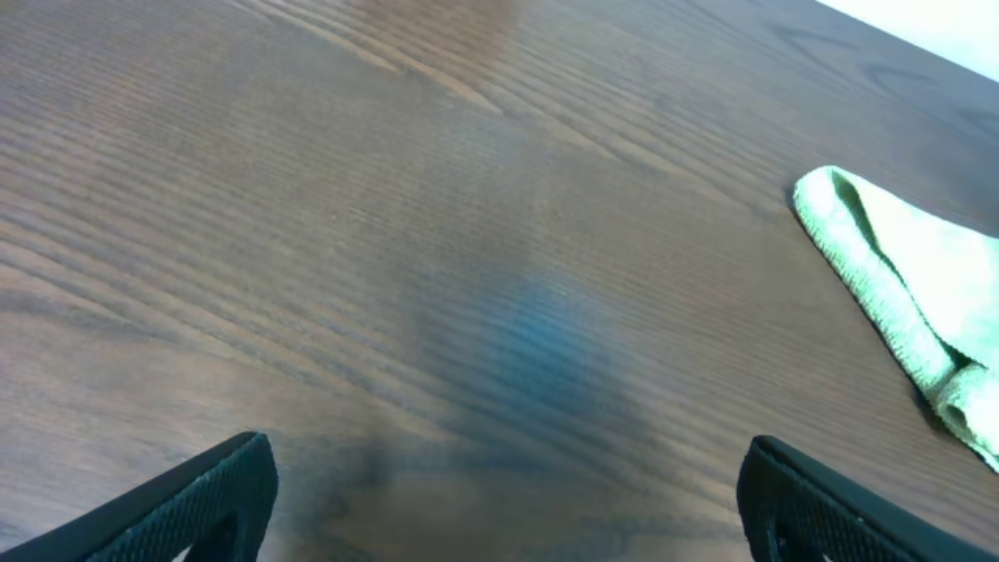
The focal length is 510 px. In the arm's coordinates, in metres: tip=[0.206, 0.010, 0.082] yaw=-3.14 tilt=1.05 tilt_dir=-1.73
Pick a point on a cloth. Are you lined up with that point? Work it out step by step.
Cloth: pixel (913, 263)
Spot straight below the gripper: (422, 524)
Offset right in the image ≈ 0.282 m
Offset up in the image ≈ 0.154 m
Image right, in the arm's axes = (cos(yaw), sin(yaw)) = (cos(-3.14), sin(-3.14)) = (-1.000, -0.002)
Image up, in the arm's axes = (-sin(yaw), cos(yaw)) = (0.002, -1.000)
Move = offset right × image right + offset up × image up = 0.282 × (-1.000, -0.002) + 0.154 × (0.002, -1.000) = (-0.282, -0.155) m
Target = tip + move = (0.206, 0.010) + (-0.282, -0.155) = (-0.076, -0.145) m
Length of the move = √((-0.282)² + (-0.155)²) = 0.322 m
Lined up (within 0.02 m)? 0.322 ≥ 0.02, so no
